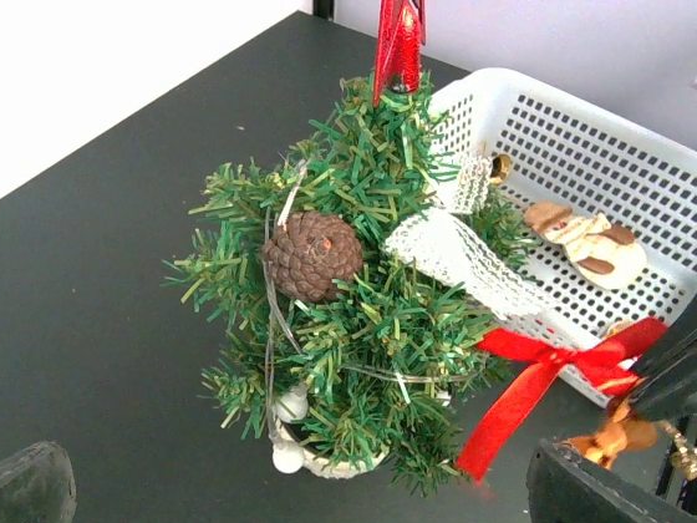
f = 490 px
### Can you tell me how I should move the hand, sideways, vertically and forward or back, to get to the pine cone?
0.4cm to the right, 0.7cm up and 10.8cm forward, relative to the hand.

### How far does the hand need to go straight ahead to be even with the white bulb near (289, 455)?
I'd say 10.7cm.

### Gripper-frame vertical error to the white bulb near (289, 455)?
The TCP, moving up or down in the gripper's own frame to center on the white bulb near (289, 455), needs to go 9.5cm down.

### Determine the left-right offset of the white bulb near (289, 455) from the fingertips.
Approximately 0.8cm to the left.

